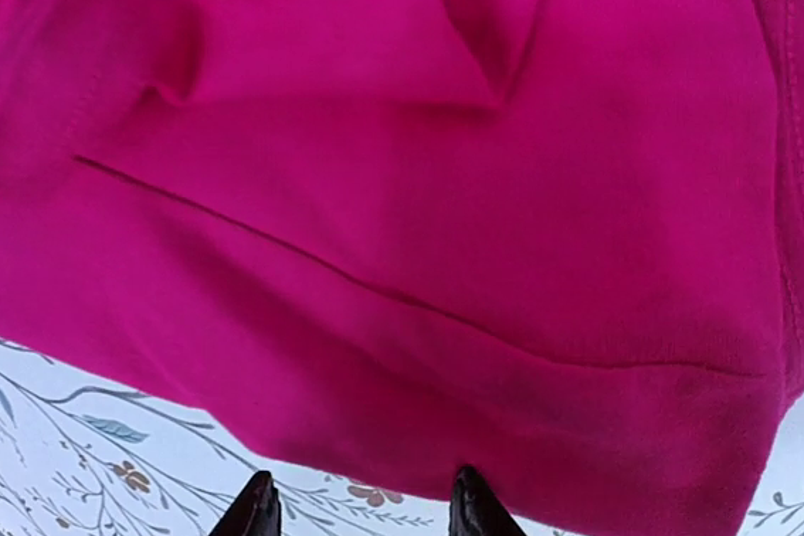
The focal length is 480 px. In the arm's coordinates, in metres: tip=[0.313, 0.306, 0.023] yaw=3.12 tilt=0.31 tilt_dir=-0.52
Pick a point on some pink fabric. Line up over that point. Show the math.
Pink fabric: pixel (413, 189)
Going straight down, the gripper lands at: (375, 458)
Error right in the image ≈ 0.008 m
Error up in the image ≈ 0.062 m
Image right, in the arm's axes = (cos(yaw), sin(yaw)) = (cos(3.12), sin(3.12)) = (-1.000, 0.022)
Image up, in the arm's axes = (-sin(yaw), cos(yaw)) = (-0.022, -1.000)
Move = error right × image right + error up × image up = 0.008 × (-1.000, 0.022) + 0.062 × (-0.022, -1.000) = (-0.009, -0.062) m
Target = tip + move = (0.313, 0.306) + (-0.009, -0.062) = (0.304, 0.244) m
Distance to move = √((-0.009)² + (-0.062)²) = 0.063 m
Lined up to begin with (within 0.02 m)? 0.063 ≥ 0.02, so no
